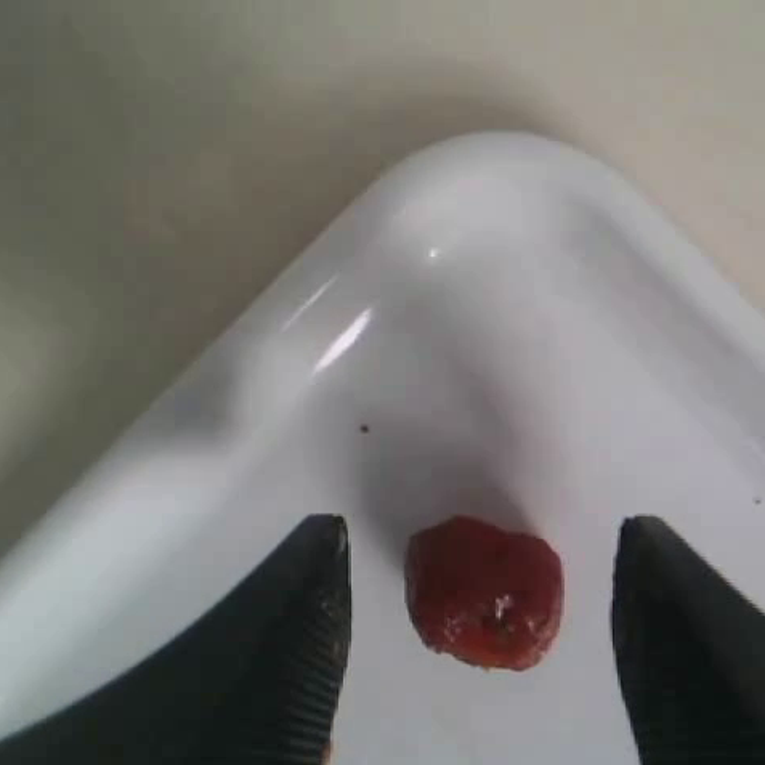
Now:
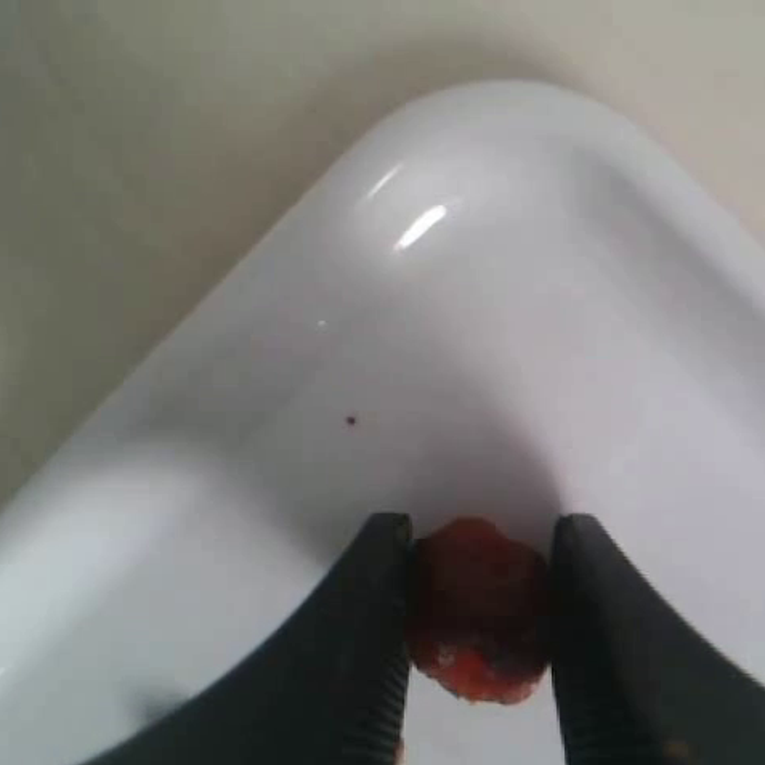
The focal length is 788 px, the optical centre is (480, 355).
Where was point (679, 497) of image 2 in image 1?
[654, 498]
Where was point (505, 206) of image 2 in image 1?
[503, 239]
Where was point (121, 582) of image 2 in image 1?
[152, 573]
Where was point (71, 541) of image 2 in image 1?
[109, 534]
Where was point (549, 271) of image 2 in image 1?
[540, 297]
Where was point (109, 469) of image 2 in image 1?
[147, 468]
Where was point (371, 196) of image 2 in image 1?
[386, 230]
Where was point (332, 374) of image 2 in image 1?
[347, 386]
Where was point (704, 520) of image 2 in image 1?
[676, 518]
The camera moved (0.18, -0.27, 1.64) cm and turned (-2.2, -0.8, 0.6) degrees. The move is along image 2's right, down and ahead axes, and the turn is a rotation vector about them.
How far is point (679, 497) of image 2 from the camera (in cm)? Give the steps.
Match in image 1: (654, 498)
Lens distortion: small
With the camera's turn undone = (654, 498) rotated by (2.2, 0.8, -0.6) degrees = (666, 465)
Parallax in y = 465 - 497 = -32 px
Pixels from centre = 465 - 355 = 110 px
Depth = (focal length × move down - pixels from centre × move ahead) / parallax = (788 × (-0.27) - 110 × 1.64) / (-32) = (-212.76 - 180.4) / (-32) = -393.16 / (-32) = 12.3 cm
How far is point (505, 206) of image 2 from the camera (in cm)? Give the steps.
Match in image 1: (503, 239)
Lens distortion: small
With the camera's turn undone = (503, 239) rotated by (2.2, 0.8, -0.6) degrees = (513, 208)
Parallax in x = 513 - 505 = 8 px, too small to triangulate
Estimated depth ≈ 12.2 cm
